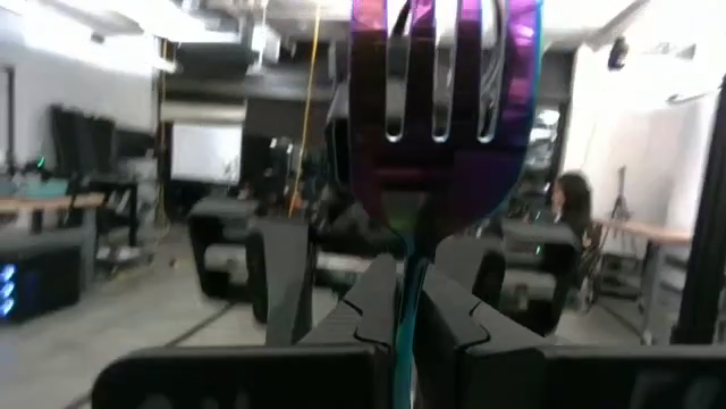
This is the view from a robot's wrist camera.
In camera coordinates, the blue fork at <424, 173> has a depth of 8cm.
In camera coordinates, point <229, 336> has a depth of 273cm.
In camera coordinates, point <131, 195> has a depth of 426cm.
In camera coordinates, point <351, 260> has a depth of 18cm.
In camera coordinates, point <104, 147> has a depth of 350cm.
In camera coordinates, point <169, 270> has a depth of 398cm.
